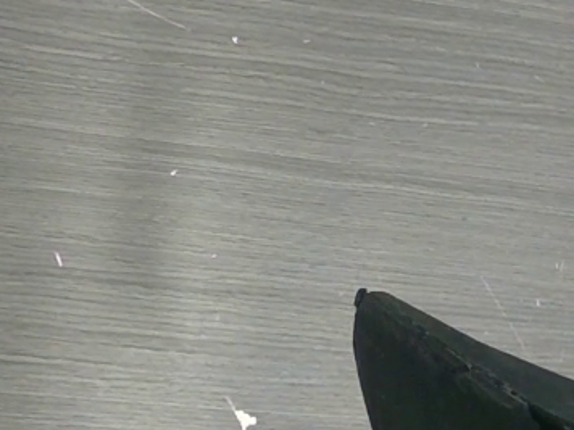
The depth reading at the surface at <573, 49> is 15.7 inches.
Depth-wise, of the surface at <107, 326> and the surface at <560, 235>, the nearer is the surface at <107, 326>.
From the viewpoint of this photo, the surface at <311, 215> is 14.1 inches away.
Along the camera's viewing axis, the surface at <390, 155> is 14.5 inches out.
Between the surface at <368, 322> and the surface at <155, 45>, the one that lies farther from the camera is the surface at <155, 45>.
